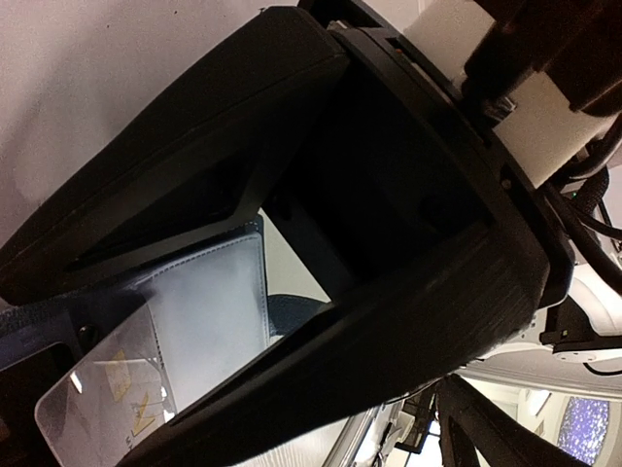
How far is point (558, 256) located from point (155, 50)?
[A] 24.6 cm
[B] 11.8 cm
Answer: [B] 11.8 cm
When you look at this photo, can you tell me which of the two, point (300, 216) or point (71, 308), is positioned farther away from the camera that took it?
[A] point (300, 216)
[B] point (71, 308)
Answer: [A] point (300, 216)
What distance separates point (123, 440) from point (498, 66)?
[A] 11.9 cm
[B] 6.8 cm
Answer: [A] 11.9 cm
Looking at this photo, what's the depth of point (433, 220)?
[A] 13.4 cm
[B] 1.3 cm
[C] 6.2 cm
[D] 2.9 cm
Answer: [C] 6.2 cm
Given 10 cm, is point (123, 440) nearer the camera than that?
[A] Yes
[B] No
Answer: [A] Yes
depth from camera for point (155, 50)
[A] 8.0 cm
[B] 14.6 cm
Answer: [A] 8.0 cm
